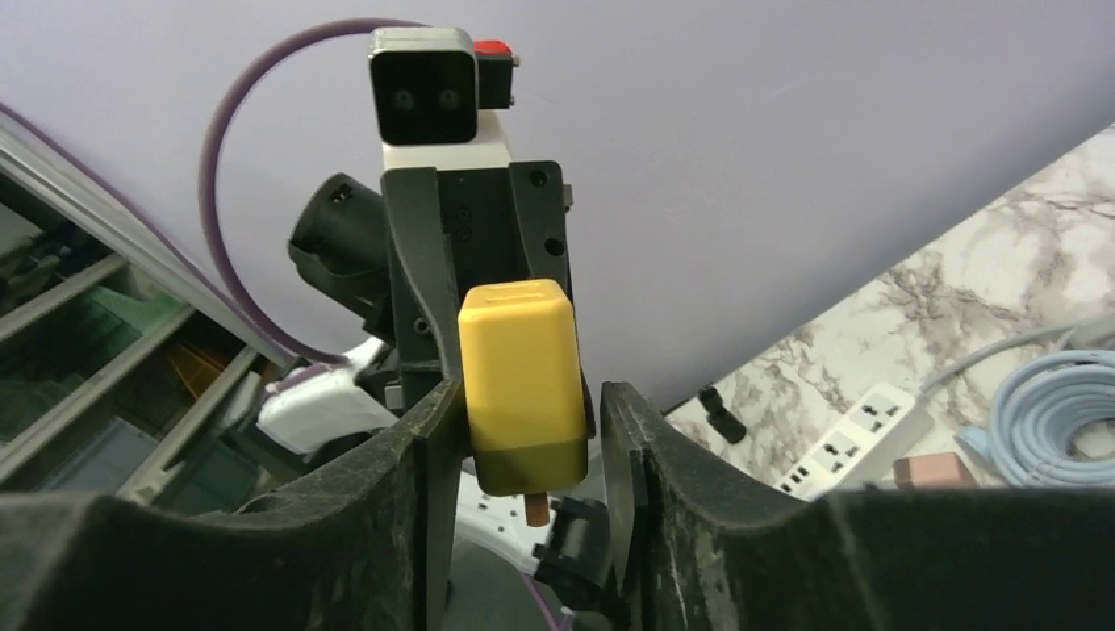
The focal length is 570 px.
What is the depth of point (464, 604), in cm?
83.1
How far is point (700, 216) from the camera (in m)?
0.68
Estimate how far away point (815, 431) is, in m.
0.58
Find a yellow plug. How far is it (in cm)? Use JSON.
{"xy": [521, 360], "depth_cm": 12.4}
